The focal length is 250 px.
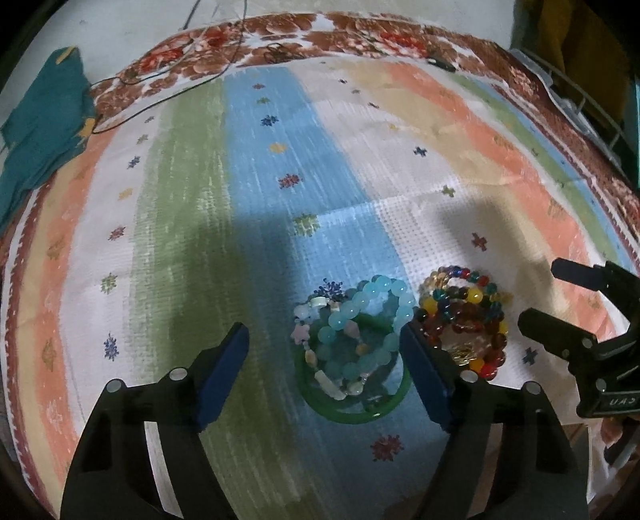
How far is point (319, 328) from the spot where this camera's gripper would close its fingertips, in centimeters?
2.8

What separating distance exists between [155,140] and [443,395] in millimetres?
390

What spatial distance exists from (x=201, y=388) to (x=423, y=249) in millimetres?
175

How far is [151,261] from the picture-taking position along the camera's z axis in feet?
0.56

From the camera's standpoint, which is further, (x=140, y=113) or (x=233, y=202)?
(x=140, y=113)

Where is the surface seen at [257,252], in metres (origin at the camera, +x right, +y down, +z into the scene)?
(-0.051, -0.009, 0.181)

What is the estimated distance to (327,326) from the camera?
6.18 inches

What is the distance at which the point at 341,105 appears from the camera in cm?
28.0

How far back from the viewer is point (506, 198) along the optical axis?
217 millimetres

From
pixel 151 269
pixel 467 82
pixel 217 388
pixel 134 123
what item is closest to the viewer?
pixel 217 388

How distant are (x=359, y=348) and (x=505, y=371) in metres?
0.12

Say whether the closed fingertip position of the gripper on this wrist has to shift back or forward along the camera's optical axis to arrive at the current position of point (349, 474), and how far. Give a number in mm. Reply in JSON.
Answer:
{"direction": "back", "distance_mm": 18}

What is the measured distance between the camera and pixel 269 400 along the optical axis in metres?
0.13

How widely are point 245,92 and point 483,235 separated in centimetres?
37.4

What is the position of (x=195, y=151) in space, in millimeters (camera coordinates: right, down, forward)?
(-148, -129, 233)

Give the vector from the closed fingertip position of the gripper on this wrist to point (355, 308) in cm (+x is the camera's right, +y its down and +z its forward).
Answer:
(2.1, -0.5, 3.3)

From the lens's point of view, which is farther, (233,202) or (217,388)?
(233,202)

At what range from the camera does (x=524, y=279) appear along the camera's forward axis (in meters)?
0.17

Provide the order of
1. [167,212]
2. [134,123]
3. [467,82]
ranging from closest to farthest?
[167,212], [134,123], [467,82]

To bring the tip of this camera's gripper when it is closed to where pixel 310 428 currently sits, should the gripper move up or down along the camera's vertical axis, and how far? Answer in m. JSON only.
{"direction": "down", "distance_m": 0.067}

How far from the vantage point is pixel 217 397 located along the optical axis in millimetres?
72

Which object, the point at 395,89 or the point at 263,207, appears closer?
the point at 263,207

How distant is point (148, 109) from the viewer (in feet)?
0.97

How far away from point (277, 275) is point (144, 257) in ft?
0.41

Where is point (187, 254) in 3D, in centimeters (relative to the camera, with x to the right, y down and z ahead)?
(-11.1, -0.8, 17.7)

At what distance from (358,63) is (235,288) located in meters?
0.50

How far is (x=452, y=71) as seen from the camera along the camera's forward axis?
428 millimetres
